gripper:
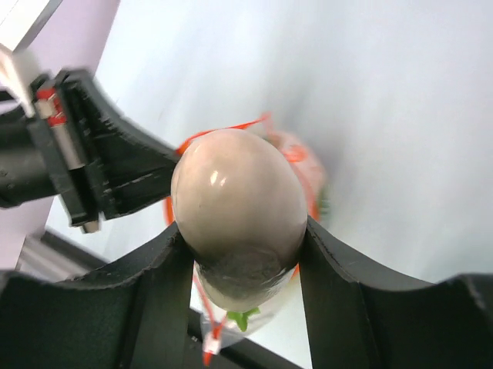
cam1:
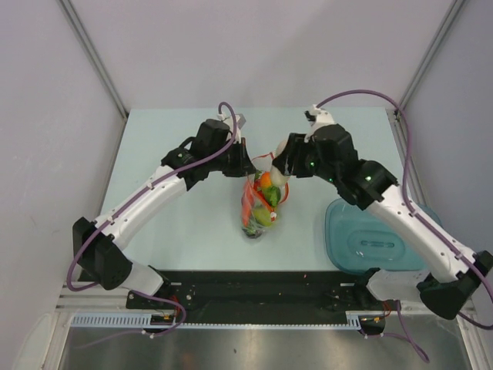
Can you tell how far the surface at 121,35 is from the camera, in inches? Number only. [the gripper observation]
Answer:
27.8
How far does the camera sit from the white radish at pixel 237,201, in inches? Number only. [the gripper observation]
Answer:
4.0
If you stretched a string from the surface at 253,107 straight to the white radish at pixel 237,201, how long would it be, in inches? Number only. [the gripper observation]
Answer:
17.5
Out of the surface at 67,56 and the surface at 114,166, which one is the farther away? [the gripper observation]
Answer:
surface at 67,56
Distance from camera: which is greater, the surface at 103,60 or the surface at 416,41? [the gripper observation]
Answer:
surface at 103,60
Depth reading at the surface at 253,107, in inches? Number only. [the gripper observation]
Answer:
20.6
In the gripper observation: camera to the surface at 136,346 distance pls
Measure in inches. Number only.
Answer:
2.8
